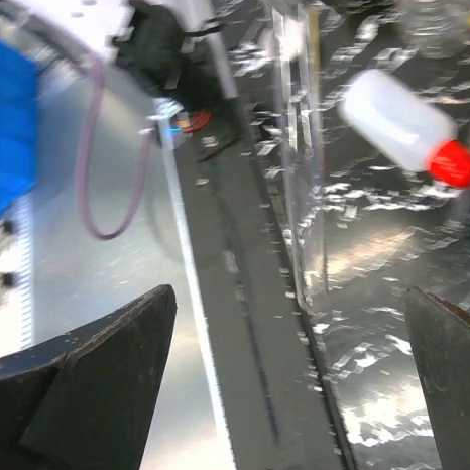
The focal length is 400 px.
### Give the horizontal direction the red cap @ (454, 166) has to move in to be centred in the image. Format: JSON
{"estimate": "left"}

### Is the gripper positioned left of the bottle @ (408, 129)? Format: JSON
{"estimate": true}

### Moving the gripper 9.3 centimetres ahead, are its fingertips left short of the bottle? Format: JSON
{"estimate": true}

